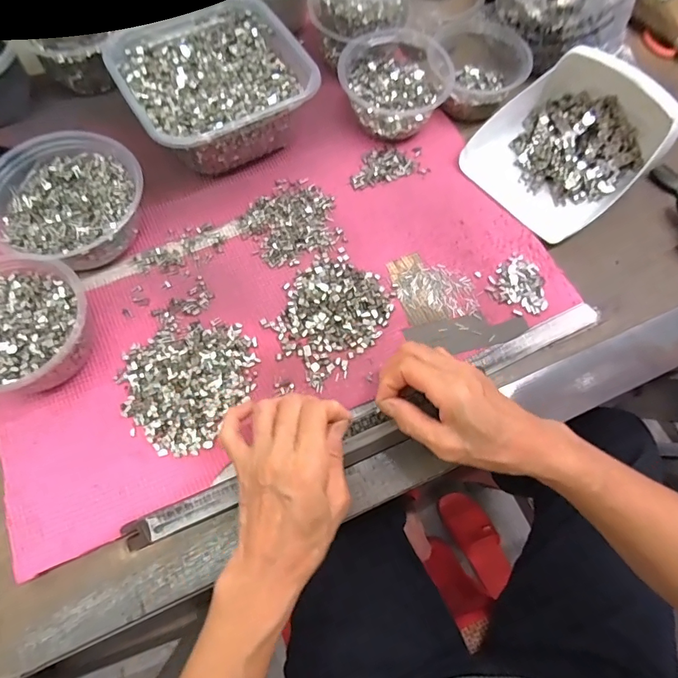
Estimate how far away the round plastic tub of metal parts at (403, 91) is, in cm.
48.4
